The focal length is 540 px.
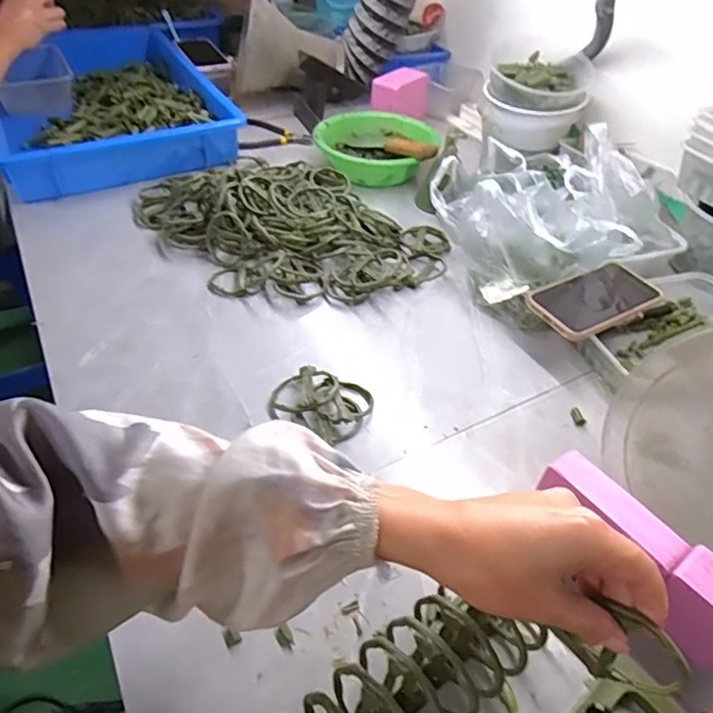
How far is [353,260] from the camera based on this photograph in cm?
70.0

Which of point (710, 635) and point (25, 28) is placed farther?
point (25, 28)

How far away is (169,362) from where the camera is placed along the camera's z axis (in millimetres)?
592

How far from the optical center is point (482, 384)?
58.8 cm

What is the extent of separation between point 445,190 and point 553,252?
0.596 feet

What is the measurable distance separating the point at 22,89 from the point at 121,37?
261 millimetres

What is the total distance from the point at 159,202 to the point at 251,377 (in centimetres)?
37.6

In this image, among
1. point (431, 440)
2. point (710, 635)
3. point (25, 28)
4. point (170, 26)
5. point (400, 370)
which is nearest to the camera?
point (710, 635)

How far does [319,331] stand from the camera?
2.104ft

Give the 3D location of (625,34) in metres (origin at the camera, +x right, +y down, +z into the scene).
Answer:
(0.421, -0.503, 0.852)

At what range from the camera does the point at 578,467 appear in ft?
1.433

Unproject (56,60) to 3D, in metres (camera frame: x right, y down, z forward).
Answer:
(-0.618, -0.610, 1.124)

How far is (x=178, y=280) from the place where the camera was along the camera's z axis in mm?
695

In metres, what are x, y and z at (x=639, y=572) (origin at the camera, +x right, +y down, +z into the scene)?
(0.151, 0.115, 0.290)

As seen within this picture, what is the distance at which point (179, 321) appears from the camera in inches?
25.09

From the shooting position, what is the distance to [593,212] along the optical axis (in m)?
0.645

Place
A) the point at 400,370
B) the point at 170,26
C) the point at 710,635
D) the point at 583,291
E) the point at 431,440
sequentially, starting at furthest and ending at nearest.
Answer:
the point at 170,26
the point at 583,291
the point at 400,370
the point at 431,440
the point at 710,635

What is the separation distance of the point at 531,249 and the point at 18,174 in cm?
73.8

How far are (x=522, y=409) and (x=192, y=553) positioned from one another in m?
0.389

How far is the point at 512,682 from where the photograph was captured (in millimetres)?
386

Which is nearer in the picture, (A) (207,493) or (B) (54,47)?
(A) (207,493)

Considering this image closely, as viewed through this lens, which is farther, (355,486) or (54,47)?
(54,47)

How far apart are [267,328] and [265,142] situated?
0.492 meters
